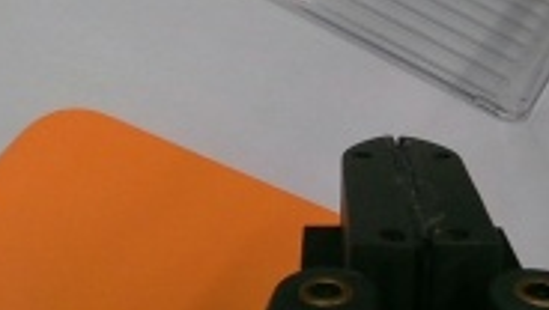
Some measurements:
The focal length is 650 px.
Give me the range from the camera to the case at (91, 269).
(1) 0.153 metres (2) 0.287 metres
(1)
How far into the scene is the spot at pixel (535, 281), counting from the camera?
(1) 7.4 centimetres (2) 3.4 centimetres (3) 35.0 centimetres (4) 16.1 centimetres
(1)
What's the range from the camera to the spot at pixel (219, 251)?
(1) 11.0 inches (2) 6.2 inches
(2)
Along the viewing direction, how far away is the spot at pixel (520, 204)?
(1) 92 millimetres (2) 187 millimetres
(2)
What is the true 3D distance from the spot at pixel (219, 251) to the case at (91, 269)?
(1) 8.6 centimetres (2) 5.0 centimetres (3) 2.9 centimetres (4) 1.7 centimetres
(3)
